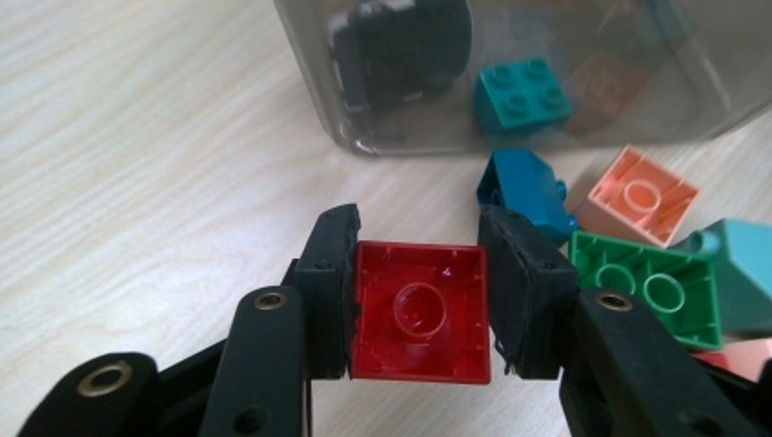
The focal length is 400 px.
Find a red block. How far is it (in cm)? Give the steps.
Location: (419, 312)
Endpoints: (419, 379), (425, 245)
Size in the image = √((425 - 419)² + (379 - 245)²) = 134 px
Actual size ≈ 3.1 cm
Distance from the camera = focal length × actual size / size in the image = 400 × 3.1 / 134 = 9.3 cm
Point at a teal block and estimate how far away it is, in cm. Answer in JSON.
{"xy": [521, 91], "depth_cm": 13.6}
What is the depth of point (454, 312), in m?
0.10
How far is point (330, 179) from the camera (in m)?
0.18
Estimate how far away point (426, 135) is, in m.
0.16
